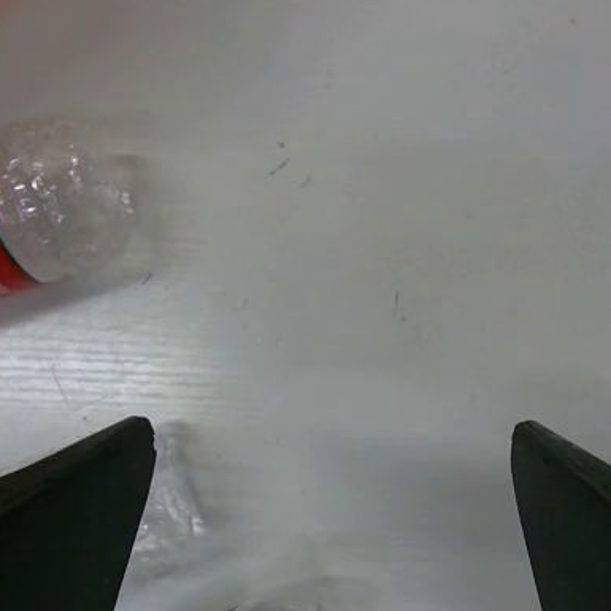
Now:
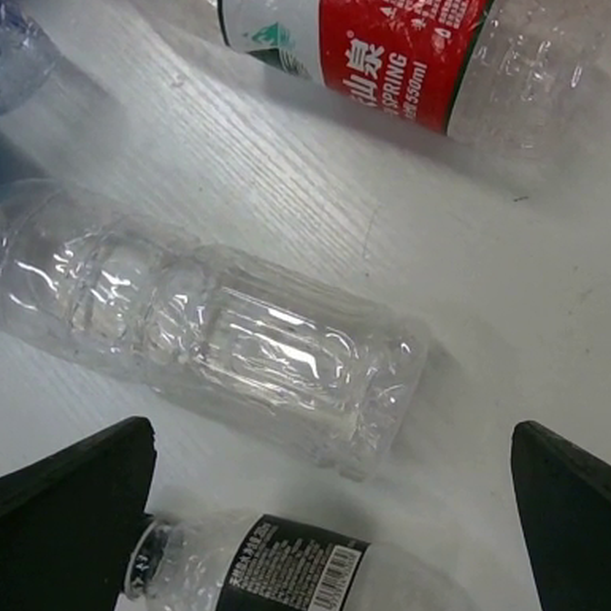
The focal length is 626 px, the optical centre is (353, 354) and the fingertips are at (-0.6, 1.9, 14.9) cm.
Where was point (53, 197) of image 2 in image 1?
out of view
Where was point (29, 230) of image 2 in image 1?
out of view
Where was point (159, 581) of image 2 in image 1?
out of view
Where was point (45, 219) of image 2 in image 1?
out of view
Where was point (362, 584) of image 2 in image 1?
out of view
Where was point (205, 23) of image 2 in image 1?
out of view
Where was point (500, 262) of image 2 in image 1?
[168, 332]
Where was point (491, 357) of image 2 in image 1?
[219, 400]
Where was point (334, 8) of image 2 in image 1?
out of view
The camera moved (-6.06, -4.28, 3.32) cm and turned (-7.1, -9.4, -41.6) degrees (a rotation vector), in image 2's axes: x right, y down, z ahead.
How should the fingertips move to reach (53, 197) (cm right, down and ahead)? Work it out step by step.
Same point in image 1: out of view, so can't triangulate
Depth ~ 22.6 cm
Right of the camera ~ -11.0 cm
Down from the camera ~ -5.7 cm
Offset = (right, down, depth) - fingertips = (-11.0, -5.7, 22.6) - (-0.6, 1.9, 14.9) = (-10.4, -7.6, 7.7) cm
Between the fingers? no
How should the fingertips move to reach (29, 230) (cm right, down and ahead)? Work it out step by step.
Same point in image 1: out of view, so can't triangulate
Depth ~ 21.8 cm
Right of the camera = (x - centre x) * depth / focal length = (29 - 353) * 21.8 / 626 = -11.3 cm
Down from the camera = (y - centre y) * depth / focal length = (230 - 354) * 21.8 / 626 = -4.3 cm
Offset = (right, down, depth) - fingertips = (-11.3, -4.3, 21.8) - (-0.6, 1.9, 14.9) = (-10.7, -6.2, 6.9) cm
Between the fingers? no
